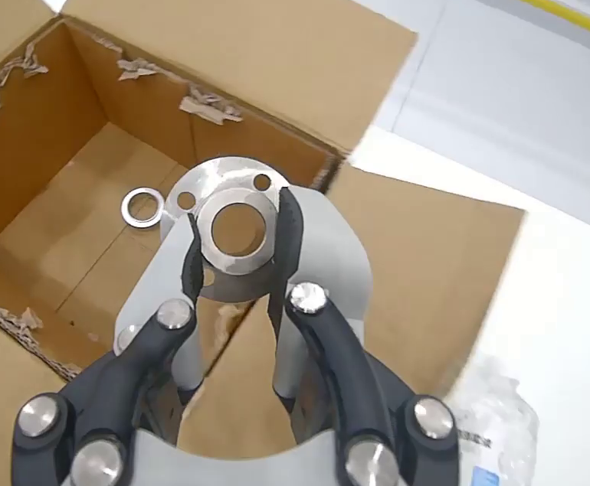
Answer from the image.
1. Under 900 mm from the camera, the spot at (101,132)? Answer yes or no.
Yes.
2. In the actual world, the spot at (80,79) is how far from the spot at (384,425) in millimeters? Answer in a sentence.
The vector from the spot at (80,79) to the spot at (384,425) has a length of 443 mm.
3. Next, the distance between the spot at (363,31) and the spot at (460,190). I need it in millimeters. Answer in a sentence.
Going straight from the spot at (363,31) to the spot at (460,190) covers 260 mm.
4. For this image, determine the depth of the spot at (366,197). I need it in millimeters. Answer in a sentence.
The spot at (366,197) appears at a camera distance of 277 mm.
5. What's the camera depth reading for the spot at (80,79) in millimeters? Answer in a sentence.
Along the camera's viewing axis, the spot at (80,79) is 369 mm out.
